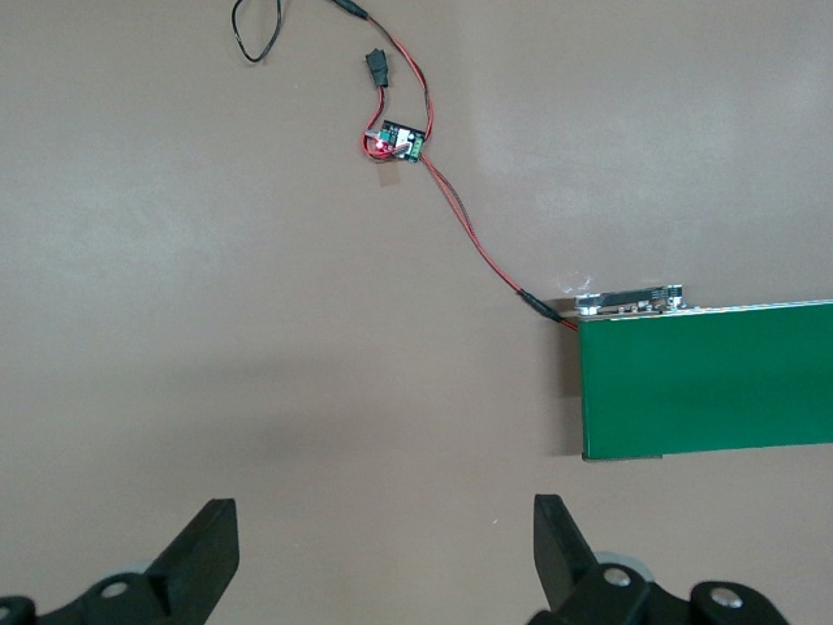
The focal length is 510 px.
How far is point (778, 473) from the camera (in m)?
0.601
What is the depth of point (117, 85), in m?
0.570
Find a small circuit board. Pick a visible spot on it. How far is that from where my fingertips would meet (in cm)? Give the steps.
Where the fingertips would meet: pixel (388, 508), depth: about 16.4 cm
Small circuit board: pixel (395, 136), depth: about 55.8 cm
Forward = object depth - fingertip depth = 55.8 - 16.4 = 39.4 cm
Right of the fingertips: about -1.8 cm
Down from the fingertips: about -26.4 cm
Straight-line distance = sqrt(forward^2 + right^2 + down^2) = sqrt(39.4^2 + (-1.8)^2 + (-26.4)^2) = 47.5 cm
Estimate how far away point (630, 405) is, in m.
0.525
